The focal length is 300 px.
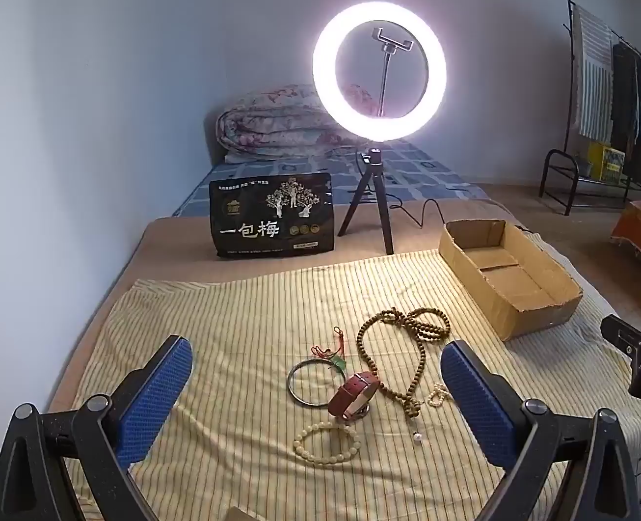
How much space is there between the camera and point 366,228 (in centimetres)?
68.3

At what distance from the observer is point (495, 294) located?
374 millimetres

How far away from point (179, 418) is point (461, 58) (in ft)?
7.141

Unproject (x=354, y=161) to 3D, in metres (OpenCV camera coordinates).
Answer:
(0.142, -0.413, 1.219)

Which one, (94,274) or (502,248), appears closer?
(94,274)

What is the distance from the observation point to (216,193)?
0.545 m

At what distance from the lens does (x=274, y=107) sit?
1159 millimetres

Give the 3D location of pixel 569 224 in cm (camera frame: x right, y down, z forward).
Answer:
(155.4, -21.2, 140.2)

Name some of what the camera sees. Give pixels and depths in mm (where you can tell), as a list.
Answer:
- glowing ring light (379,75)
- thin metal bangle (307,382)
- striped cloth (234,318): 439 mm

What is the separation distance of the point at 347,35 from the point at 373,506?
61.9cm

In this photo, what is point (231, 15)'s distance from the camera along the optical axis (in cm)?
125.0

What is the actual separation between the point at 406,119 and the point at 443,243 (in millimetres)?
241

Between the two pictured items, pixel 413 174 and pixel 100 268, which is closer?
pixel 100 268

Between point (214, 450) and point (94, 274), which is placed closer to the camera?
point (214, 450)

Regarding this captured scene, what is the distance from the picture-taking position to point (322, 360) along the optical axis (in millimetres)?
372

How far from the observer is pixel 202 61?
1.027 meters

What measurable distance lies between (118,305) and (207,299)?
0.176 meters

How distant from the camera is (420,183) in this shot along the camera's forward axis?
97.8 centimetres
